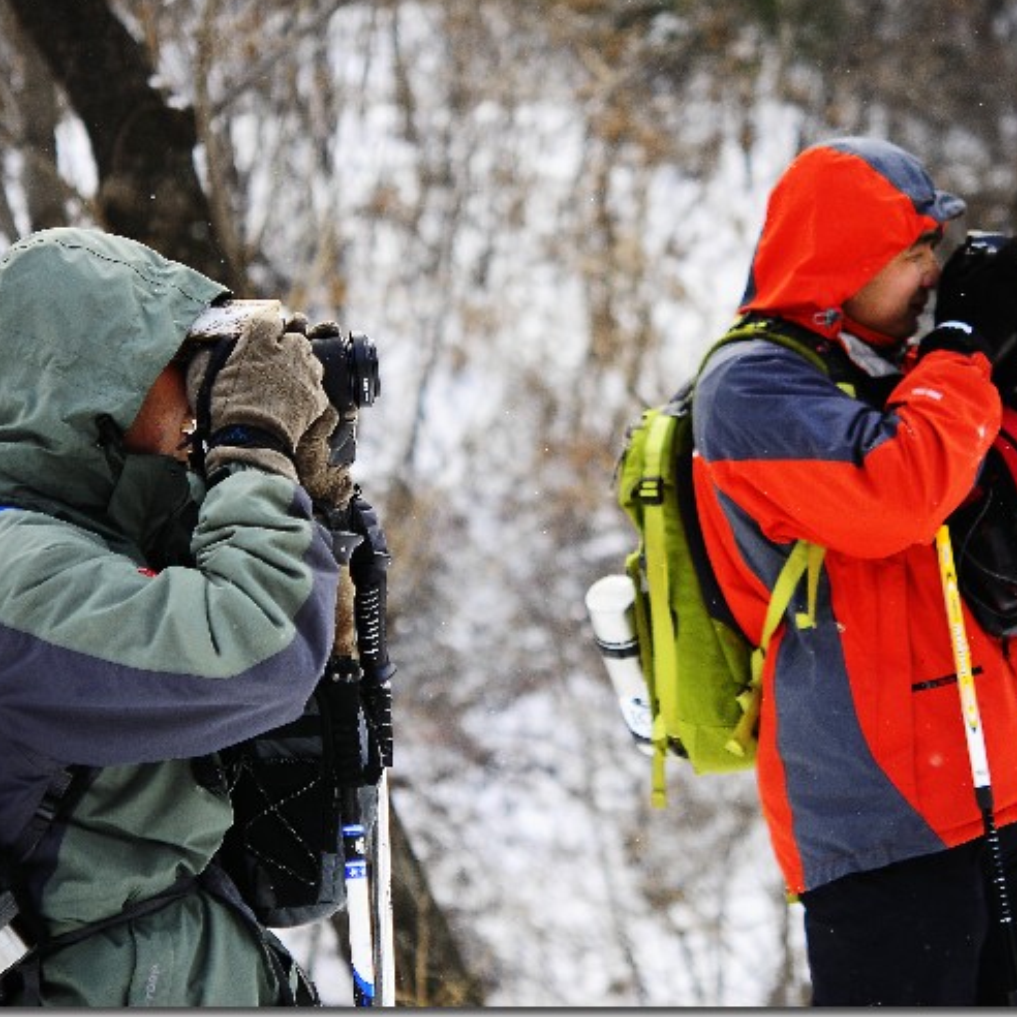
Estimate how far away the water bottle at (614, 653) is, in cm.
595.7
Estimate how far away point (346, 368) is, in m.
4.578
